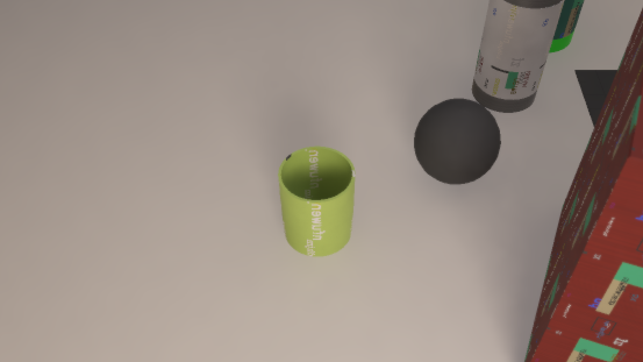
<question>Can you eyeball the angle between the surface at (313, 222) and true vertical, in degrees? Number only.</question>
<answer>1</answer>
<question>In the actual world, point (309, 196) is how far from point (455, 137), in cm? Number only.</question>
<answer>11.8</answer>
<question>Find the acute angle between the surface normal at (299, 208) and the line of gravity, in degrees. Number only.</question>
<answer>90</answer>
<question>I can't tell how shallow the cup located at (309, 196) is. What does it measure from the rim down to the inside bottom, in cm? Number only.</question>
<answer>5.9</answer>
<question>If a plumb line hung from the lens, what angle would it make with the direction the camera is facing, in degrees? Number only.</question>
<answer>43</answer>
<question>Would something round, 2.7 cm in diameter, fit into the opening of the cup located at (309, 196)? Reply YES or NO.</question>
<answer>YES</answer>
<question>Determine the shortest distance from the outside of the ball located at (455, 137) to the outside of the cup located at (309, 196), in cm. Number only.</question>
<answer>6.4</answer>
